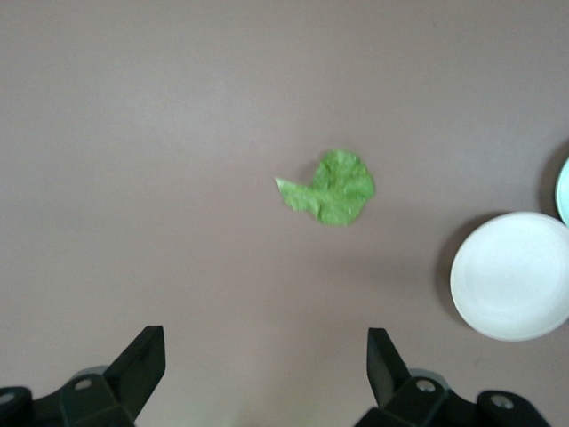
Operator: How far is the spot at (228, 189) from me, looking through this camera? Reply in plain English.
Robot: From the lens, the spot at (228, 189) is about 0.616 m away.
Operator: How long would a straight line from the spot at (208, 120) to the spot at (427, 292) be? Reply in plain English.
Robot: The vector from the spot at (208, 120) to the spot at (427, 292) has a length of 0.496 m.
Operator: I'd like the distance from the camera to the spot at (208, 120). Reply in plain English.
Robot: The spot at (208, 120) appears at a camera distance of 0.600 m.
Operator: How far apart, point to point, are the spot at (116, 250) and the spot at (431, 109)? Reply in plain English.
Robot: Taking depth into account, the spot at (116, 250) and the spot at (431, 109) are 0.617 m apart.
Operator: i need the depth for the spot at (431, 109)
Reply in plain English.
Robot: The distance from the camera to the spot at (431, 109) is 0.576 m.
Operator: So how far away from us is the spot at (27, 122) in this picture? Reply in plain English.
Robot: The image puts the spot at (27, 122) at a depth of 0.618 m.
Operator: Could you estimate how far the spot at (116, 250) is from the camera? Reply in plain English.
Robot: From the viewpoint of this photo, the spot at (116, 250) is 0.645 m away.
